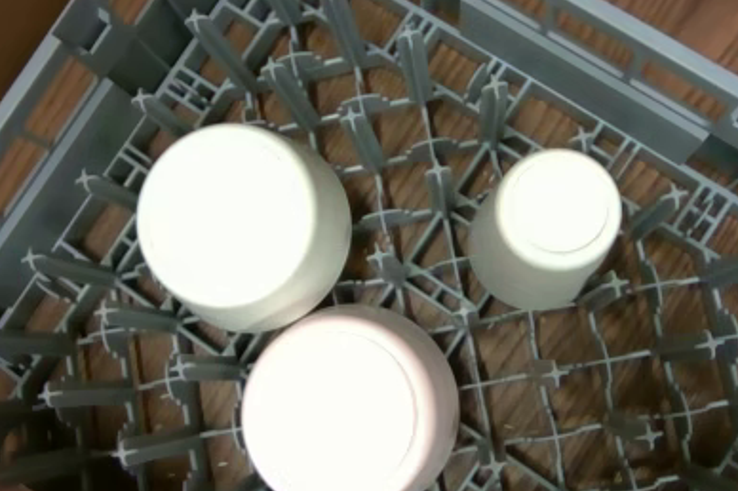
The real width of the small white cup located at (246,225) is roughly 0.113 metres.
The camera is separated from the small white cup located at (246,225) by 0.318 metres.
